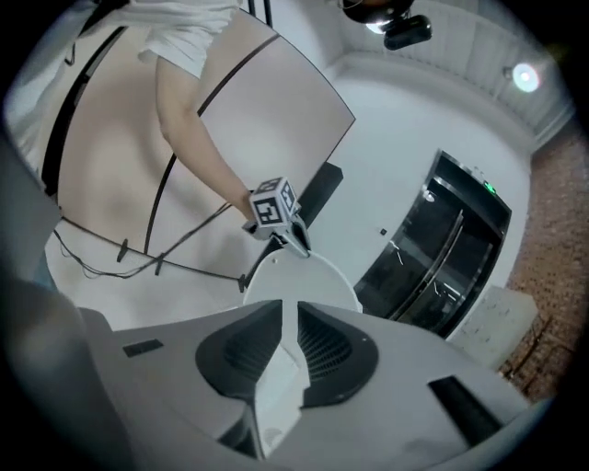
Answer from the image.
Input: How far is the cube markers near (271, 207) from where the picture was taken (centimetres)? Round it. Just the number.
Output: 25
Input: Which is at a greater distance from the camera, pixel (229, 153) or pixel (196, 260)?
Output: pixel (196, 260)
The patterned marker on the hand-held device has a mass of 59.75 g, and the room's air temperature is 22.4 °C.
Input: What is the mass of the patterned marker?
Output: The patterned marker has a mass of 59.75 g.
Input: What's the range from the camera to pixel (319, 201) (centimetres)? Round it. Just the number.
Output: 102
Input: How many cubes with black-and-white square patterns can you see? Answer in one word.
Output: One
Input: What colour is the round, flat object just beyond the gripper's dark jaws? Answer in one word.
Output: White
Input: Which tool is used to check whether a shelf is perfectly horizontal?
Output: A spirit level
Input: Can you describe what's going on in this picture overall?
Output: A wide fisheye view looks past a pair of dark gripper jaws towards a round white object. A person in a white short-sleeved top reaches in with a hand-held device carrying a black-and-white patterned marker. Behind them are large pale panels, a white wall, a dark glass doorway and a brick-like wall.
